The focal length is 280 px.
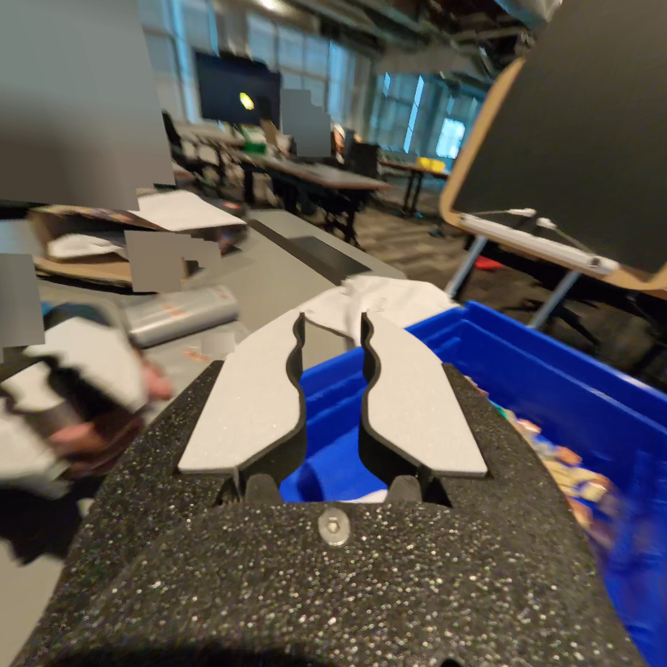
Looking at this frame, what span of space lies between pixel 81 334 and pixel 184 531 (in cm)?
15.1

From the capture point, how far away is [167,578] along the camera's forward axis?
0.043 metres

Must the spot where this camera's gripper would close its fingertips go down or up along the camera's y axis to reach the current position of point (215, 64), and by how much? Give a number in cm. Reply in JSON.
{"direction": "up", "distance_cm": 434.0}

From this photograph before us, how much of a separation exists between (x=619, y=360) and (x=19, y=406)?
2.791m

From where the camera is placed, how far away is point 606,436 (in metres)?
0.267

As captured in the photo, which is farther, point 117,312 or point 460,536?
point 117,312

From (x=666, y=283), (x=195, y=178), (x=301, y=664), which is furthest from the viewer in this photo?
(x=195, y=178)

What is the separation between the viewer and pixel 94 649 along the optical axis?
0.121 feet

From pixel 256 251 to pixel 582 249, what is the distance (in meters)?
0.580

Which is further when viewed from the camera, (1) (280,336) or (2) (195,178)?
(2) (195,178)

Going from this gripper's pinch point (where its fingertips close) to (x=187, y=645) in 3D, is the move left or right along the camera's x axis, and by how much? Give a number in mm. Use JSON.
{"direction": "left", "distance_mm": 19}

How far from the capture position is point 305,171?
9.013 feet

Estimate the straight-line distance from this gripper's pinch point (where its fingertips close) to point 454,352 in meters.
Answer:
0.276

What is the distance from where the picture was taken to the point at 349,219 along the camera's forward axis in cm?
277.3

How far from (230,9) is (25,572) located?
7594mm

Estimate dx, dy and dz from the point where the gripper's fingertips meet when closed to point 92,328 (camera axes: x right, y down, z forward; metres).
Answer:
(-0.130, 0.007, 0.007)

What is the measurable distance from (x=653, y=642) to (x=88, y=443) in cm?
30.1

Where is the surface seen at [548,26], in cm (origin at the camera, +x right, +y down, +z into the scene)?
(29.4, -42.0, 38.3)

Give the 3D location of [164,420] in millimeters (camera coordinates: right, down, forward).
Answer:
(-44, 23, 72)

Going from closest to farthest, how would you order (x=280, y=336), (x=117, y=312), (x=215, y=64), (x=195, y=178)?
(x=280, y=336)
(x=117, y=312)
(x=195, y=178)
(x=215, y=64)

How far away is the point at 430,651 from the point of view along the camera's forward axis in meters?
0.038

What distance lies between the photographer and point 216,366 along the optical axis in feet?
0.302

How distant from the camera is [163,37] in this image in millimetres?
4745

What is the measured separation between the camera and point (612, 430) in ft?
0.862

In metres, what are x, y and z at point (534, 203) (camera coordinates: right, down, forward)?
(0.279, -0.181, 0.389)

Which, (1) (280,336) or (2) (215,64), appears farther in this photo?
(2) (215,64)

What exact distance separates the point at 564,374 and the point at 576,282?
152.7 centimetres
